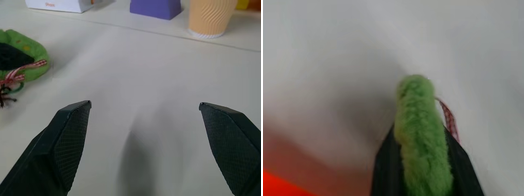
The camera sees the green charm @ (422, 148) at a depth of six centimetres.
The 3D distance between the green charm @ (422, 148) and point (280, 129) comes to ten centimetres.
The range from the camera to point (293, 135) is eleven centimetres.
From the lens, point (407, 147) is about six centimetres away.
The distance between the lens and point (452, 172) is six centimetres.
Point (280, 129) sits eleven centimetres from the camera.
Relative to the camera, point (294, 123) sits at a depth of twelve centimetres.
